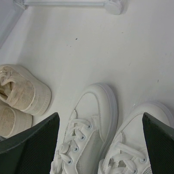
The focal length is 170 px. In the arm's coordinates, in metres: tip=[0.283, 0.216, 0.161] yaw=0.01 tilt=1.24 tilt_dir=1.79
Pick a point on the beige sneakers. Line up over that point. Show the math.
Beige sneakers: pixel (12, 97)
Going straight down, the gripper lands at: (150, 130)
Error right in the picture ≈ -0.267 m
Error up in the picture ≈ 0.079 m
Picture right, in the arm's axes = (cos(yaw), sin(yaw)) = (cos(0.01), sin(0.01)) = (1.000, 0.010)
Picture up, in the arm's axes = (-sin(yaw), cos(yaw)) = (-0.010, 1.000)
Move = error right × picture right + error up × picture up = -0.267 × (1.000, 0.010) + 0.079 × (-0.010, 1.000) = (-0.268, 0.076) m
Goal = tip + move = (0.283, 0.216) + (-0.268, 0.076) = (0.015, 0.292) m
Length of the move = √((-0.268)² + 0.076²) = 0.279 m
Lined up before moving (within 0.02 m)? 0.279 ≥ 0.02, so no
